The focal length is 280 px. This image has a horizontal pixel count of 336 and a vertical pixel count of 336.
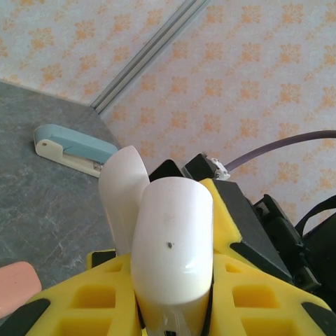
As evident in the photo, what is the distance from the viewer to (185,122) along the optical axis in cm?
74.7

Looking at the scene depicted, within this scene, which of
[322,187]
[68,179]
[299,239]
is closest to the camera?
[299,239]

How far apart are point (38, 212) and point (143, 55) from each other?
1.789 feet

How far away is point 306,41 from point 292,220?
424 millimetres

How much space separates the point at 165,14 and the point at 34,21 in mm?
337

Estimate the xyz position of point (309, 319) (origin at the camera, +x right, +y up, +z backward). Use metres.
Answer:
(0.028, -0.031, -0.054)

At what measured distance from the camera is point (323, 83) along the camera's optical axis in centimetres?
62.2

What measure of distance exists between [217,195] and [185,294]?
0.07 m

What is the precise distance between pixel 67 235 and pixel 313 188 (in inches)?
21.28

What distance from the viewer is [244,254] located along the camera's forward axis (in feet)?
0.36

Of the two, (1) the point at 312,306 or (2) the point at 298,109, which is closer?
(1) the point at 312,306

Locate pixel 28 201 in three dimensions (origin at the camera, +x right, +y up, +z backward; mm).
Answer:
(-191, -46, -378)

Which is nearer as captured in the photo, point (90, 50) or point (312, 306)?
point (312, 306)

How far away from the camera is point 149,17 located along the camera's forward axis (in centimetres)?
68.2

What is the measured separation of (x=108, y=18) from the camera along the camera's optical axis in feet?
1.99

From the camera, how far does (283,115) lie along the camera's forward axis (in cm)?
65.5

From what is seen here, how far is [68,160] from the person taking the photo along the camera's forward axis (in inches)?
19.46

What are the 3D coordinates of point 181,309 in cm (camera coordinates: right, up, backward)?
(0.3, -3.2, -6.2)

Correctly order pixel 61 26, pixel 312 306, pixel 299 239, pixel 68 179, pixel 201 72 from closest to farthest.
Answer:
pixel 312 306, pixel 299 239, pixel 68 179, pixel 61 26, pixel 201 72

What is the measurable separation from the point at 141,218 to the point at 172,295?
2.0 cm

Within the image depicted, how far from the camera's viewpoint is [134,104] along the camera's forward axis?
80.3cm

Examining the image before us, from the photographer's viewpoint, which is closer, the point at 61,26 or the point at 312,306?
the point at 312,306

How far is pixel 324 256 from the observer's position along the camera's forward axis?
0.19 meters
